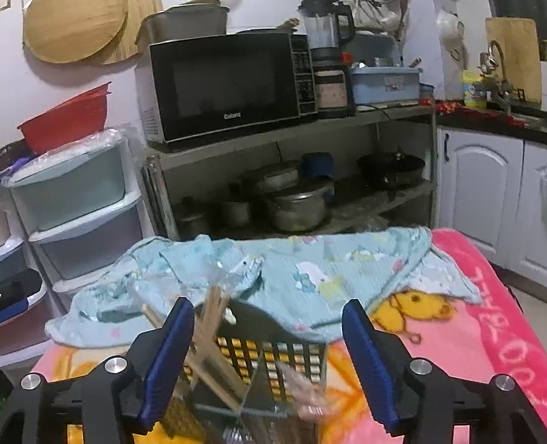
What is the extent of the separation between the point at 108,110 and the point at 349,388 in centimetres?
104.1

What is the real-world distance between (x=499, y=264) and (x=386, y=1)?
4.770ft

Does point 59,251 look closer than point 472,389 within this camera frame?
No

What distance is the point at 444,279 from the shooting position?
1.492 feet

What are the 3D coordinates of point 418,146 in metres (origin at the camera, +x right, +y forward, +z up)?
(0.687, 1.315, 0.363)

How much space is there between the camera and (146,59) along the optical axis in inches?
26.13

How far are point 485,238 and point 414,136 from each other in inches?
22.88

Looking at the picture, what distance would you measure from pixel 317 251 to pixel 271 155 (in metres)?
0.735

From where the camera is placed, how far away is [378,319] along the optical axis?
41.2 cm

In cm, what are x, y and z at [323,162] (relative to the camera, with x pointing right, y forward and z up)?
(18.6, 112.8, 22.5)

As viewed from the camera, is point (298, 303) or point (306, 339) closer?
point (306, 339)

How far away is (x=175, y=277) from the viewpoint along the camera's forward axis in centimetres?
53.8

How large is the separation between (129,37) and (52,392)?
1.106 meters

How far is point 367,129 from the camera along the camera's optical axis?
4.822ft

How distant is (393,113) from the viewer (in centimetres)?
101.0

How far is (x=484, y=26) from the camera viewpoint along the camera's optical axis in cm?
114.0

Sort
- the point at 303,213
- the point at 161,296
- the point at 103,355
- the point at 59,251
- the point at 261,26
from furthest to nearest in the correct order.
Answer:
the point at 261,26 > the point at 303,213 > the point at 59,251 > the point at 161,296 > the point at 103,355

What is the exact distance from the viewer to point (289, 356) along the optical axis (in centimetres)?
26.4

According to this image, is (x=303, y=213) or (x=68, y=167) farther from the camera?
(x=303, y=213)

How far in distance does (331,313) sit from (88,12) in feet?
3.662

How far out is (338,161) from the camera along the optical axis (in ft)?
4.671

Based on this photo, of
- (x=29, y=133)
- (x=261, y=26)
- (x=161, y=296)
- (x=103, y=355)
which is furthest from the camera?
(x=261, y=26)

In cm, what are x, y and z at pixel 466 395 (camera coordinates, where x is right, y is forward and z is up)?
(5.4, 6.3, -4.8)
